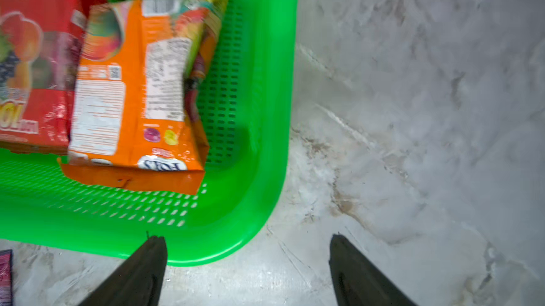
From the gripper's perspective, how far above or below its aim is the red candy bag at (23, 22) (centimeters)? up: 8.4
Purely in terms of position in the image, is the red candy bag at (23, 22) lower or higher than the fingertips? higher
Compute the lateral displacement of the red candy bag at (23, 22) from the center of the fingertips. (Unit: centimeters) left: 21.3
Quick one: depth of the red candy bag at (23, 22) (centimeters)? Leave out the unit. 19.6
